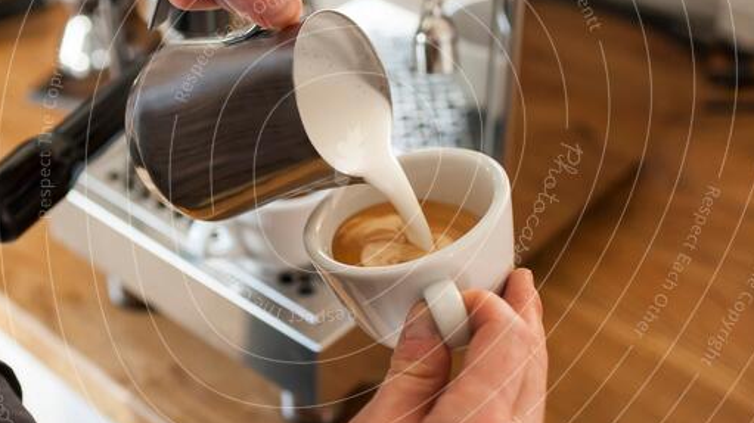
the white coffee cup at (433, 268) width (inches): 3.6
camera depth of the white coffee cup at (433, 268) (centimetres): 71.6
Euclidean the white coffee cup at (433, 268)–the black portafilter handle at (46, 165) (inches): 8.5
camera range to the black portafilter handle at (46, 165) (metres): 0.810
